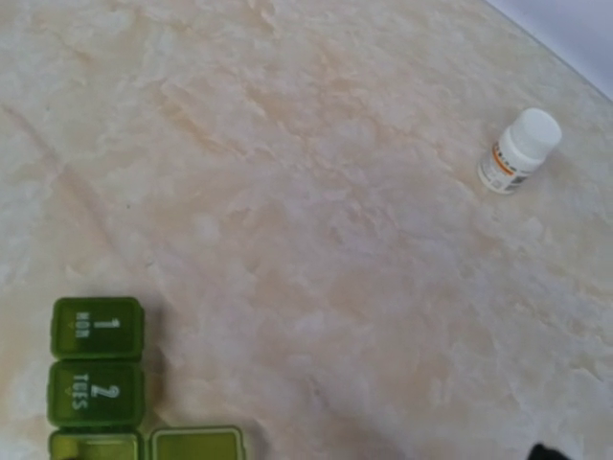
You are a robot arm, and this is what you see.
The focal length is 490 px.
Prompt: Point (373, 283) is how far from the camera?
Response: About 272 mm.

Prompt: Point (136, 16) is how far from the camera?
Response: About 330 mm.

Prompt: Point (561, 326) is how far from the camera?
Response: About 287 mm.

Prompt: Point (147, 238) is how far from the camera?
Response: About 255 mm.

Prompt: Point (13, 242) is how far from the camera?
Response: About 237 mm.

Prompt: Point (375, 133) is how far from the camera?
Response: About 324 mm.

